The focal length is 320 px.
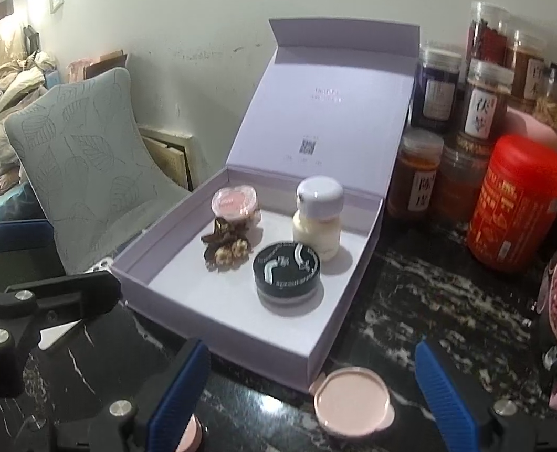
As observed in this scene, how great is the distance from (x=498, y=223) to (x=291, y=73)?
1.157ft

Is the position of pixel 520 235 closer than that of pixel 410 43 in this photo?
Yes

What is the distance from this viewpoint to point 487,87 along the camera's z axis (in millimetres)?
303

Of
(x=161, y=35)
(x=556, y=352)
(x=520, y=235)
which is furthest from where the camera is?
(x=161, y=35)

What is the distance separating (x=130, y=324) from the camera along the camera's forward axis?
0.312 meters

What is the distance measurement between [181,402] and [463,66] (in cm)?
48.9

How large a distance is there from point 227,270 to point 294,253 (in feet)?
0.275

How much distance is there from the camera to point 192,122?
0.950 meters

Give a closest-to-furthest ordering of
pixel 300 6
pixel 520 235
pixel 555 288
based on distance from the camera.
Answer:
pixel 555 288, pixel 520 235, pixel 300 6

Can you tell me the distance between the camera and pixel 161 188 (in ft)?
3.330

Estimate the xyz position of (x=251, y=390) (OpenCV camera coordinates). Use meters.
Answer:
(-0.026, 0.140, 0.250)

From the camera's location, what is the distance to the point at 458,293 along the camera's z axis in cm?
31.5

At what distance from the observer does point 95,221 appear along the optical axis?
2.754ft

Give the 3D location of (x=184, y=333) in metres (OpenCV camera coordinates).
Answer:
(-0.093, 0.101, 0.290)

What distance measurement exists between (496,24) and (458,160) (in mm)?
225

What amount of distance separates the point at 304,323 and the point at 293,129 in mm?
257

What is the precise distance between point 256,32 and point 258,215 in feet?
1.565

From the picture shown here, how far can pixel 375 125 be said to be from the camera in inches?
15.06

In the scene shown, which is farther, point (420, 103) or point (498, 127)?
point (420, 103)

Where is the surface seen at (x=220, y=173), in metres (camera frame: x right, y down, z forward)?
(-0.081, -0.073, 0.442)

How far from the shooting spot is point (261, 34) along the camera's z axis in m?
0.635

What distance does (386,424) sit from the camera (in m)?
0.195

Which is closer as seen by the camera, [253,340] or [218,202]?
[253,340]
